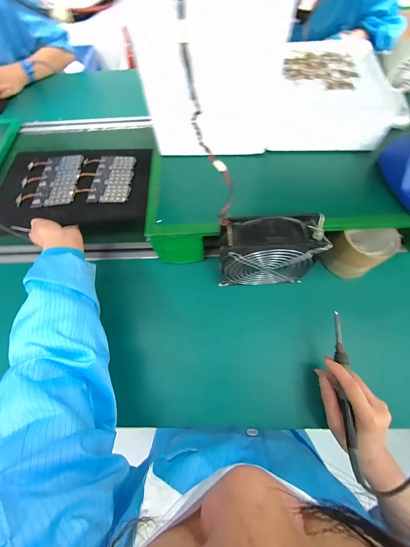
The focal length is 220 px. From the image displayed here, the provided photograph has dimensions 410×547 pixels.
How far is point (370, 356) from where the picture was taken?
65.3cm

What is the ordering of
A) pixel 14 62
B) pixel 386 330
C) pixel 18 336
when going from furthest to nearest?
1. pixel 14 62
2. pixel 386 330
3. pixel 18 336

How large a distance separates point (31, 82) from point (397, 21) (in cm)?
115.7

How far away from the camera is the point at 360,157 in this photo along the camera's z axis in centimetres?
42.5

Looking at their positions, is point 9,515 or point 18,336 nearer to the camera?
point 9,515

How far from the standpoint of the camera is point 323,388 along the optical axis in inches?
12.80

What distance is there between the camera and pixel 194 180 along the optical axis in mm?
421

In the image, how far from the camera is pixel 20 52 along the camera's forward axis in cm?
72.9

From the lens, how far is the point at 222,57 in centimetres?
30.9

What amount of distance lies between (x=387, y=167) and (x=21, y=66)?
1113 mm

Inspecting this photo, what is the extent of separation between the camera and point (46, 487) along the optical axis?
0.19 m

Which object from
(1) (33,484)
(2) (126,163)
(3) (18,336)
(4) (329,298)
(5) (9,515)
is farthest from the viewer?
(2) (126,163)

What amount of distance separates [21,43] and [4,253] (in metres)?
0.72

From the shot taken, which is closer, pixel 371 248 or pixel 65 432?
pixel 65 432

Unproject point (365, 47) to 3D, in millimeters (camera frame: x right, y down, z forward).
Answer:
(321, -452, 446)

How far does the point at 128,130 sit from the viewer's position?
0.68 metres

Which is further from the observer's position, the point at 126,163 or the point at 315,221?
the point at 126,163

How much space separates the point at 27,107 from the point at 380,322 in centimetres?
135.0

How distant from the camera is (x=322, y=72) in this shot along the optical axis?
0.42m

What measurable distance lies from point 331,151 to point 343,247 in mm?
194

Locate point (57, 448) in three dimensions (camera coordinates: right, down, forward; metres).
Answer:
(-0.134, 0.159, 0.203)

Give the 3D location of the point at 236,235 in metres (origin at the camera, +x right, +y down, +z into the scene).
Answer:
(0.047, -0.057, 0.331)

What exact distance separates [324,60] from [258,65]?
0.23 metres
